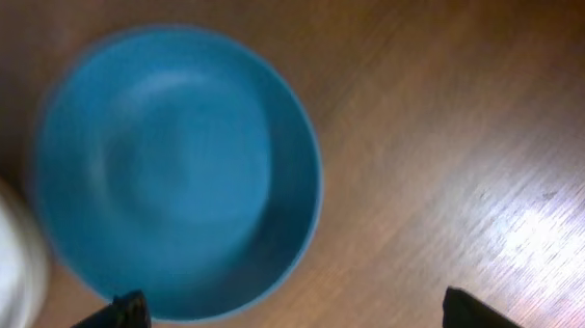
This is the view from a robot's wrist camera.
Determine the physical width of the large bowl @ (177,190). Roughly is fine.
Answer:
About 20 cm across.
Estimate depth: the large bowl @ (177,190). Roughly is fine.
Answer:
Its depth is about 27 cm.
